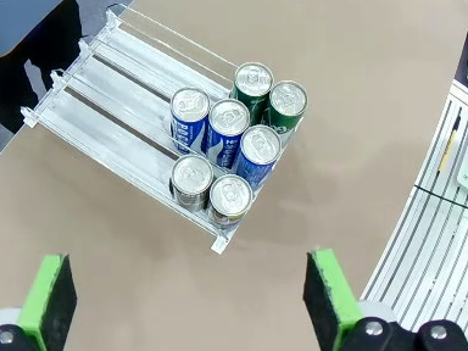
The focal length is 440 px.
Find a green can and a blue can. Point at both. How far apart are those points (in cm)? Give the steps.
Green can: pixel (252, 77), depth: about 57.2 cm
Blue can: pixel (228, 117), depth: about 54.8 cm
Offset in the image plane: about 6.4 cm
Depth offset = 57.2 - 54.8 = 2.4 cm
Straight-line distance = sqrt(offset in the image plane^2 + depth offset^2) = sqrt(6.4^2 + 2.4^2) = 6.8 cm
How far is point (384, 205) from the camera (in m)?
0.650
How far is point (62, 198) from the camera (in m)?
0.649
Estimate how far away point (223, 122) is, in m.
0.546
